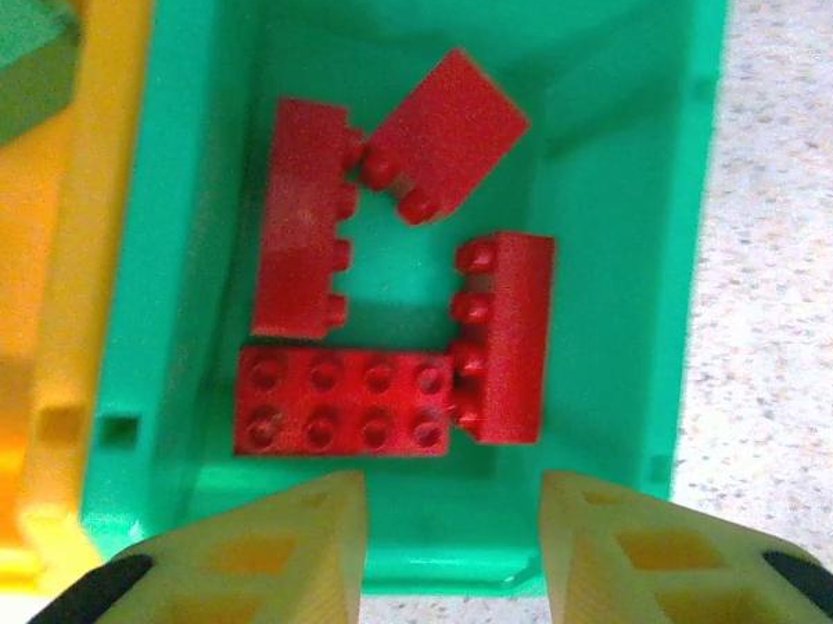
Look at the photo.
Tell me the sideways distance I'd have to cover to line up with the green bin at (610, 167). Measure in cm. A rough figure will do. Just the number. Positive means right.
+4
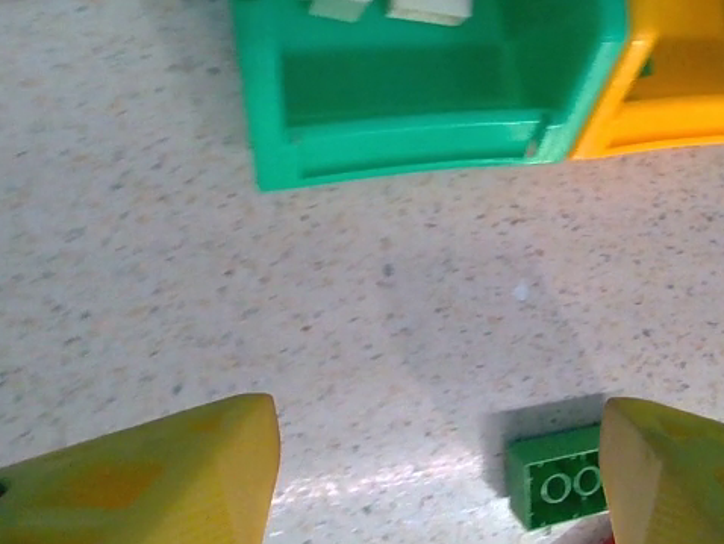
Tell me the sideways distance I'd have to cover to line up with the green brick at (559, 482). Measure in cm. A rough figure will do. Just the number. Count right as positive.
+5
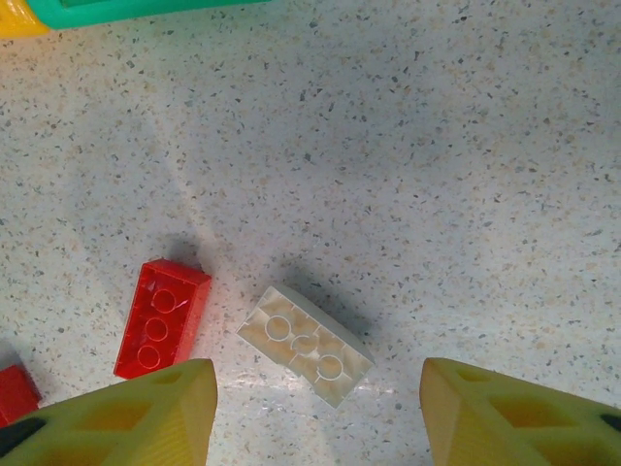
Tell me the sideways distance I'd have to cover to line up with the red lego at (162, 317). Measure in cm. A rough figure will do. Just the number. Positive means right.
-8
